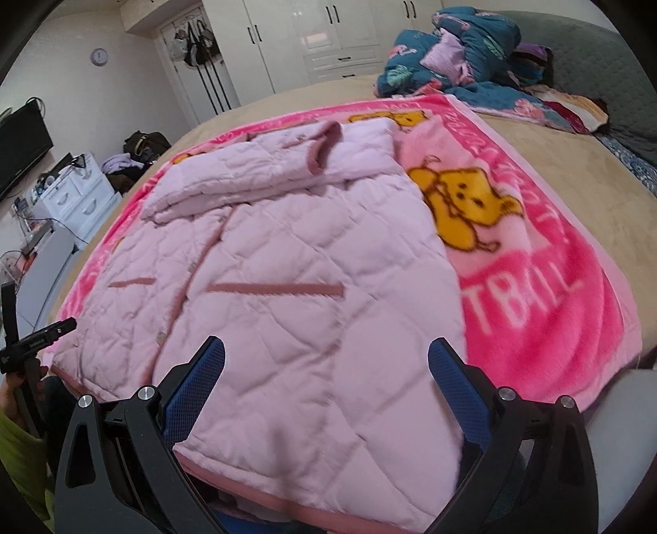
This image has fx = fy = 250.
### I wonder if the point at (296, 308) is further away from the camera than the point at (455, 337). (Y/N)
Y

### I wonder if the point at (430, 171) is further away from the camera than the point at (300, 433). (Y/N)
Y

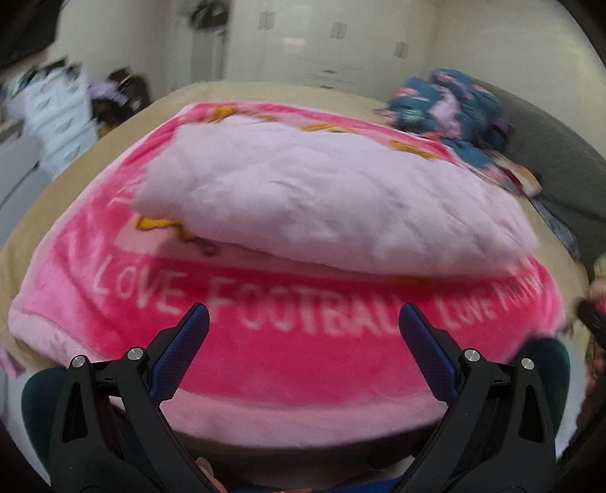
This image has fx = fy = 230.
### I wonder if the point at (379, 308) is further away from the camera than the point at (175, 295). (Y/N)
Y

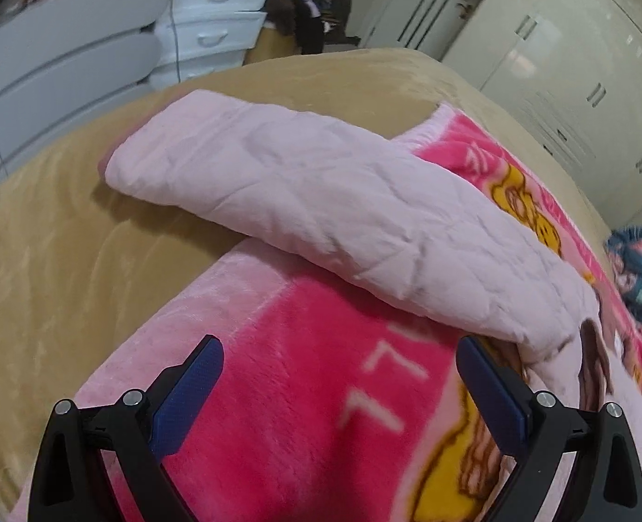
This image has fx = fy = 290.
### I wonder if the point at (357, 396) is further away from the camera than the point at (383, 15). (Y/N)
N

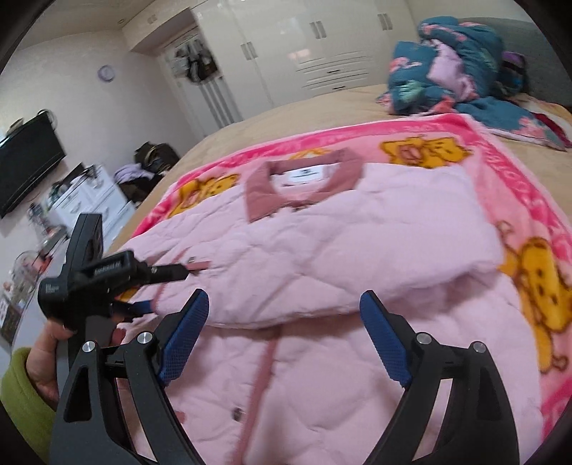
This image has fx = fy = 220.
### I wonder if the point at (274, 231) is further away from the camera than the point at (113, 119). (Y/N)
N

